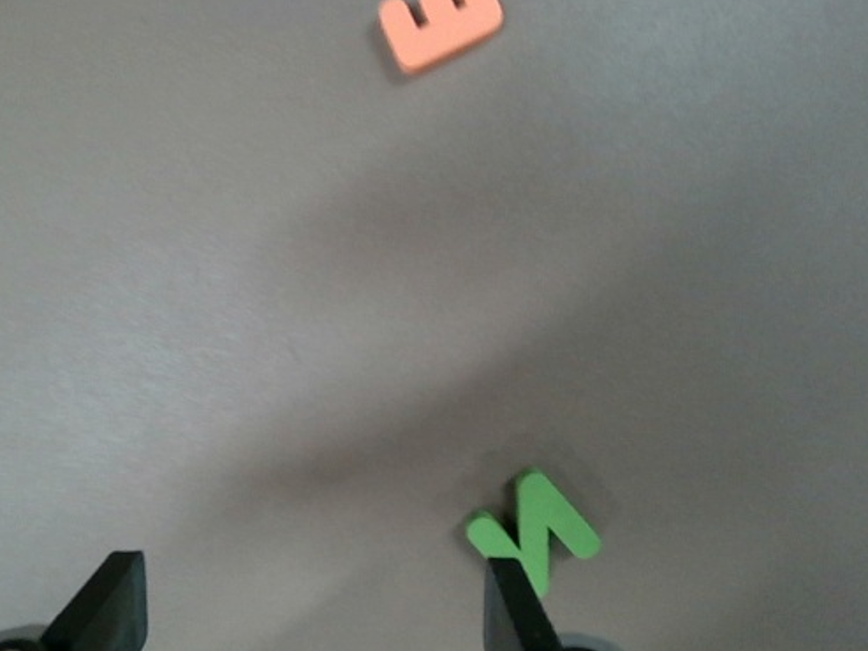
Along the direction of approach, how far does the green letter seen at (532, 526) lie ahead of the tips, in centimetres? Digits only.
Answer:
4.0
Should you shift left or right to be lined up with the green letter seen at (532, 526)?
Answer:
right
